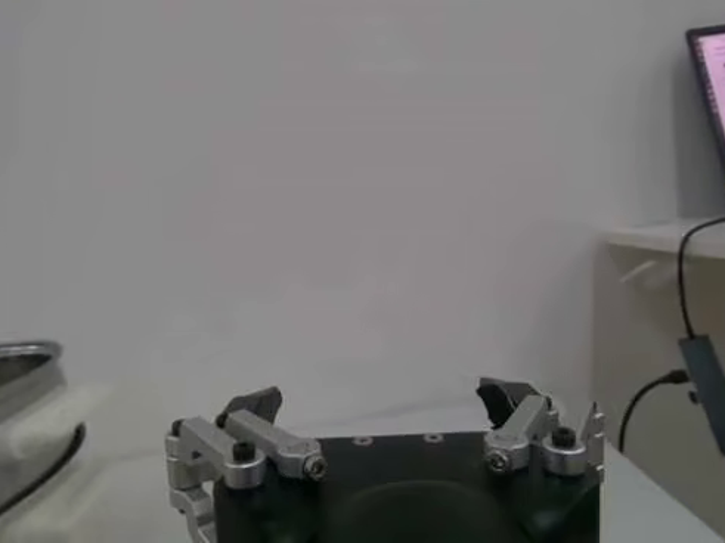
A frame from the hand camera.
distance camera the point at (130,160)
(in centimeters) Close to 61.0 centimeters.
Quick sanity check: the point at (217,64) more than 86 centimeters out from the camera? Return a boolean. false
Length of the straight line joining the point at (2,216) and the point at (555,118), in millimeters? 738 millimeters or so.
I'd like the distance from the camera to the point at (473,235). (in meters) 0.688 meters or so.
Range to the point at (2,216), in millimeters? About 605 millimeters.
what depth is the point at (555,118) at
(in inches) Somewhere near 26.8 inches.
